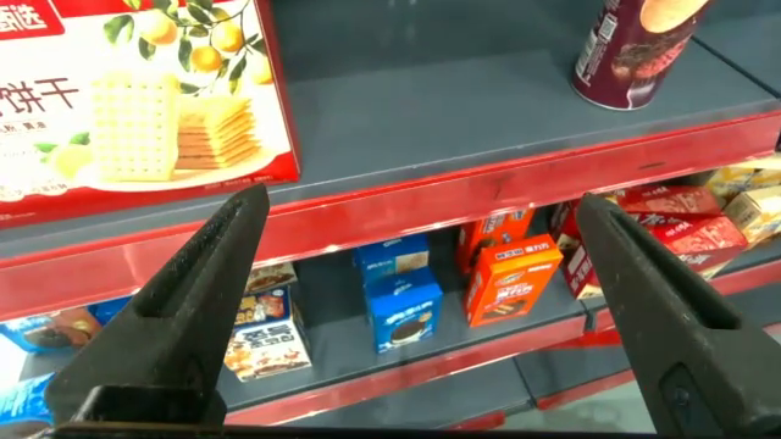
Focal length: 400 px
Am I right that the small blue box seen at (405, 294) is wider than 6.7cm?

Yes

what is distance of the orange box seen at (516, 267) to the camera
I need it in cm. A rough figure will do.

52

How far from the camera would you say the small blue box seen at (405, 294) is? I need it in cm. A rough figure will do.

53

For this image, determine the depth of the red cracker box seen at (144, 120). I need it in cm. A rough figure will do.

21

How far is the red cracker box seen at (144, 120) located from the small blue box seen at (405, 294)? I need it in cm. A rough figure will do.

38

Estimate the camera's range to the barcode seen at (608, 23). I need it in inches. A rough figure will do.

11

